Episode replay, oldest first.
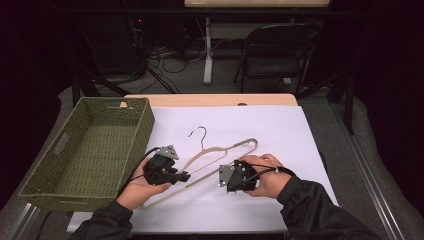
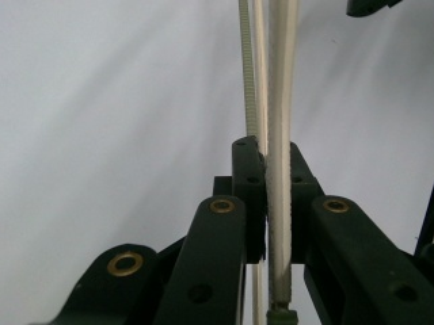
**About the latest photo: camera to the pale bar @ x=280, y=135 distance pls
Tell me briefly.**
0.069 m or so.

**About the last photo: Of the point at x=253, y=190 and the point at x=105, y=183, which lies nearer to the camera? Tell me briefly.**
Should be the point at x=253, y=190.

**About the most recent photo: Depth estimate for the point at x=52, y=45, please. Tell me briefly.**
About 0.207 m.

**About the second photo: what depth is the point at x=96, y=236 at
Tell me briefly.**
Estimated at 0.170 m.

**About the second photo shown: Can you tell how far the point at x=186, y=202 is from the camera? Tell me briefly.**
0.183 m from the camera.

